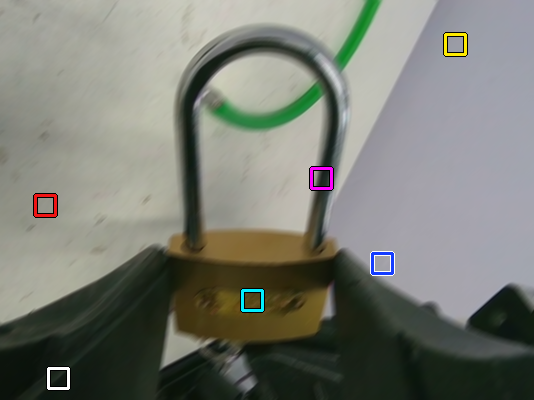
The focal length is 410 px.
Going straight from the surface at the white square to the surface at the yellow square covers seventy-nine centimetres.
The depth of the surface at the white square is six centimetres.
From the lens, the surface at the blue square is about seventy-three centimetres away.
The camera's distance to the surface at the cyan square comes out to thirteen centimetres.
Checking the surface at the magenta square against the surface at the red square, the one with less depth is the surface at the magenta square.
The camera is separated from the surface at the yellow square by seventy-one centimetres.
